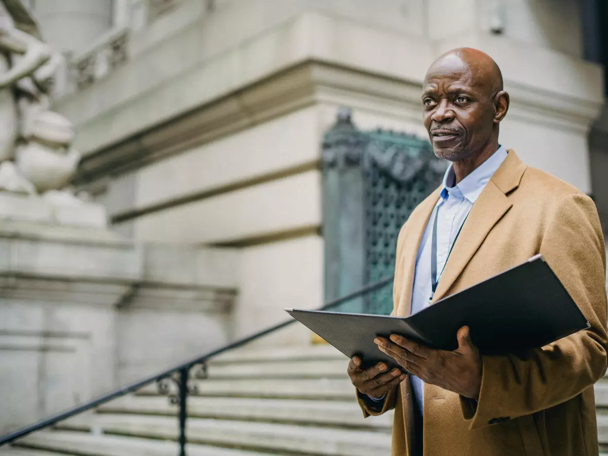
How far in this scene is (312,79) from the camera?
948 cm

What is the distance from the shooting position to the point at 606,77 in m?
13.6

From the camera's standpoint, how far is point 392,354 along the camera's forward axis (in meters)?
2.13

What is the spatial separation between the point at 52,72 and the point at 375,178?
3.87 metres

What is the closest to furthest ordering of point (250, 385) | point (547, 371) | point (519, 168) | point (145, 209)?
point (547, 371), point (519, 168), point (250, 385), point (145, 209)

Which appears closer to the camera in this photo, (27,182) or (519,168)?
(519,168)

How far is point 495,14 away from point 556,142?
6.48ft

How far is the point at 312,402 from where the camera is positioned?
21.9 ft

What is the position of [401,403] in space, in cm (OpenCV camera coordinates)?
(30, 53, 253)

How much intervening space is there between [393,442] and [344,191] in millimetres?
6674

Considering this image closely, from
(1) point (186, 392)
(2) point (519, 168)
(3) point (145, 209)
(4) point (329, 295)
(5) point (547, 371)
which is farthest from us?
(3) point (145, 209)

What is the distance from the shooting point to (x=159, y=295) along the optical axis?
9.23 meters

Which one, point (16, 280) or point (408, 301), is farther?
point (16, 280)

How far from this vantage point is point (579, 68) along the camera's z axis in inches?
453

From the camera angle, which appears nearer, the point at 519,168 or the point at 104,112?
the point at 519,168

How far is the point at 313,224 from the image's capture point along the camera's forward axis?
9438 millimetres

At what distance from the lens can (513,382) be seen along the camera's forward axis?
2.04 meters

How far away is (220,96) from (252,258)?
7.11 feet

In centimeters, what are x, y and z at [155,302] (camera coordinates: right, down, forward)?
(-165, 83, 924)

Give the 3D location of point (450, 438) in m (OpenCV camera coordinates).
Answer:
(0.40, 0.57, 2.26)

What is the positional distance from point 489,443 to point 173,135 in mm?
10033

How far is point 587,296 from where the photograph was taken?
217 cm

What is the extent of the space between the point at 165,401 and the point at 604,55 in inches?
368
